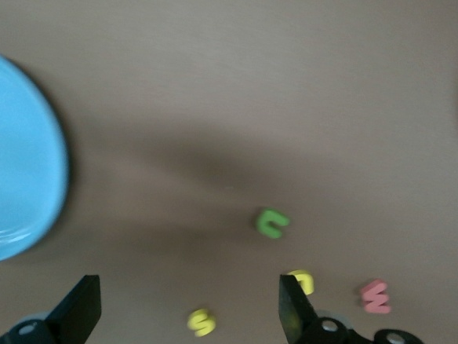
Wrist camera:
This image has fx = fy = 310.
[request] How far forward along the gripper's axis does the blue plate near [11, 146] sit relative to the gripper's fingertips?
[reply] 0.113 m
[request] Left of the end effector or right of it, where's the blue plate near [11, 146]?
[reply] Left
